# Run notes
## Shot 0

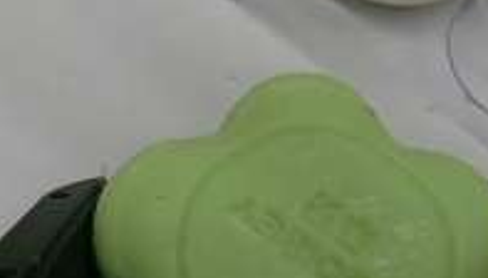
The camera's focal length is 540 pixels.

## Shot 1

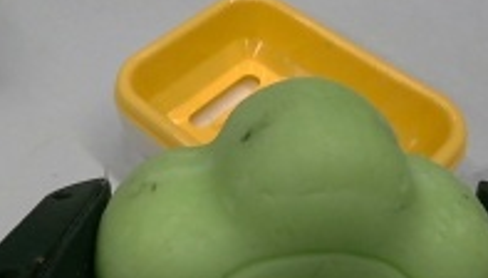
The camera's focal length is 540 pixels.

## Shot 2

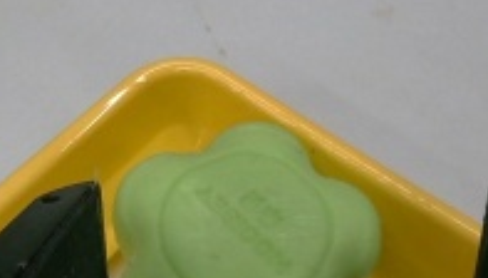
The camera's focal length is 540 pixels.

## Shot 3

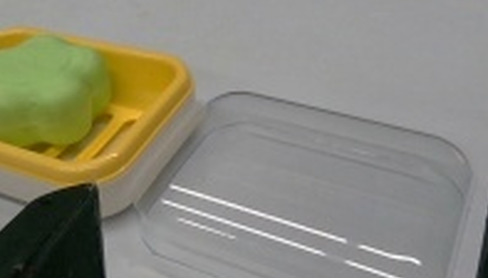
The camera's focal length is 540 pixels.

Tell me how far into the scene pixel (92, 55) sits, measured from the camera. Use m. 0.268
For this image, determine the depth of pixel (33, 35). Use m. 0.282
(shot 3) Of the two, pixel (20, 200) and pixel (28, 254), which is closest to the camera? pixel (28, 254)
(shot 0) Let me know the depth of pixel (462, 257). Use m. 0.065
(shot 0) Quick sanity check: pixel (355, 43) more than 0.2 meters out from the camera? No.
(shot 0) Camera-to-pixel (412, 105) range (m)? 0.126
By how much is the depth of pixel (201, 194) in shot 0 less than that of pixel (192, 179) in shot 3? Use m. 0.191
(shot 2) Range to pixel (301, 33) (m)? 0.220
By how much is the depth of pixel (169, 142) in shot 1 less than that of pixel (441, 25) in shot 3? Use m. 0.149
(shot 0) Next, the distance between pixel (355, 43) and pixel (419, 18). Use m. 0.019
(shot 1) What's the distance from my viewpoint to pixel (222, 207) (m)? 0.071
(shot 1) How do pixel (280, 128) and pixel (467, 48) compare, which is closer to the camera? pixel (280, 128)
